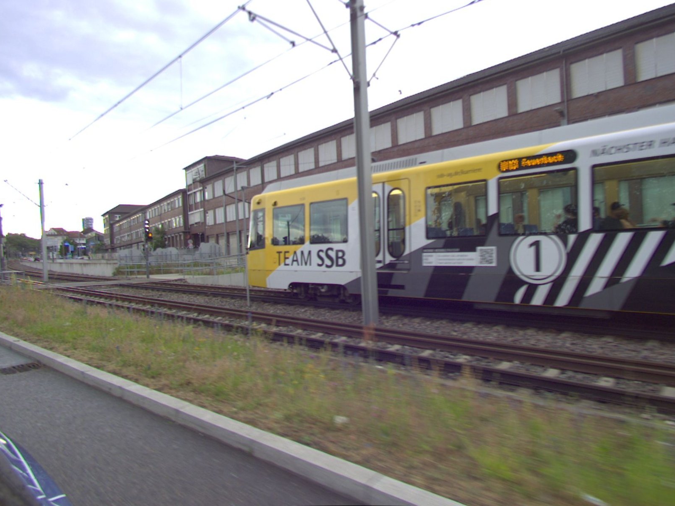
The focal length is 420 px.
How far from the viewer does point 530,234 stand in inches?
374

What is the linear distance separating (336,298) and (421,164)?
4641 mm

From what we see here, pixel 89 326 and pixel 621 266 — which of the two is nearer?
pixel 621 266

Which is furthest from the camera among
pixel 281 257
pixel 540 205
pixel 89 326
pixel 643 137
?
pixel 281 257

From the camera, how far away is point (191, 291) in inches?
842

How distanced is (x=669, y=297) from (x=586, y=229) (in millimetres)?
1591

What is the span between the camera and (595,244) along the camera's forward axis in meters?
7.04

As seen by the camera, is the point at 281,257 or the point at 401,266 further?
the point at 281,257

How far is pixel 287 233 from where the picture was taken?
1407 centimetres

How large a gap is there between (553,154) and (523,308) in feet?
9.48

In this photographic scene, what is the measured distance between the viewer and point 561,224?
7.60 metres

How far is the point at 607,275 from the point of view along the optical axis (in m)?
6.96

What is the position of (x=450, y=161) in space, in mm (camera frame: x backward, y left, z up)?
(-9384, -2553, 2004)

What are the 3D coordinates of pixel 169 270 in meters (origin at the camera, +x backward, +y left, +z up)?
(-35.83, 13.99, -1.46)

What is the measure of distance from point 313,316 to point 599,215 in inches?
281

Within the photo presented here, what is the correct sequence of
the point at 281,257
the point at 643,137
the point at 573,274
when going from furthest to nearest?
the point at 281,257
the point at 573,274
the point at 643,137

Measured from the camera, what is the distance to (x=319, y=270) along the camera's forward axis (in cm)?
1177

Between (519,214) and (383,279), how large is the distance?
3.47m

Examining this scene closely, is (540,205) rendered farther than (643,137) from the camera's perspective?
Yes

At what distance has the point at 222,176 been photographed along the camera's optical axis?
6851 cm

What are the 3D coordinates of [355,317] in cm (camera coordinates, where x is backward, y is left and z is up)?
(-1091, -46, -163)

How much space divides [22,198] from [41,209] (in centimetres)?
133

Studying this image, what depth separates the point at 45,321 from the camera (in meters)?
9.43
